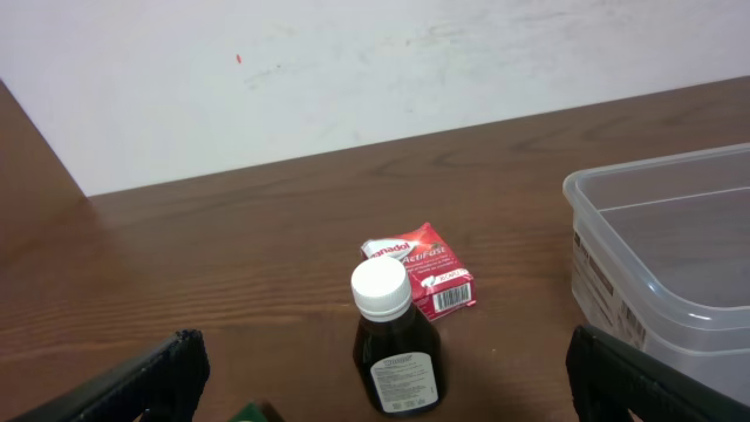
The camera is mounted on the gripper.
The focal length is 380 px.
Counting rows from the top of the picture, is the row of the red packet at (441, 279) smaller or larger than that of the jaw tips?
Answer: The row number is smaller for the red packet at (441, 279).
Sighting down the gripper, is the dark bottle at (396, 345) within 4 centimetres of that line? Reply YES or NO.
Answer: NO
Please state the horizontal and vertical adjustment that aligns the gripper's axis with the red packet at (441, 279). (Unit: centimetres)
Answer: Move 5.0 centimetres right and 10.4 centimetres down.
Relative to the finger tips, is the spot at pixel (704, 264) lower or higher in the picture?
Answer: The spot at pixel (704, 264) is higher in the picture.
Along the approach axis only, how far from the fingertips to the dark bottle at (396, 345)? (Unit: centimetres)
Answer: About 8.3 centimetres along the axis.
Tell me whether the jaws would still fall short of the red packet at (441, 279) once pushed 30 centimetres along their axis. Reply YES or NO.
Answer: NO
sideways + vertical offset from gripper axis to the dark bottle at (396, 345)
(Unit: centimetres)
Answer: You'd move 1.1 centimetres right and 8.4 centimetres down.
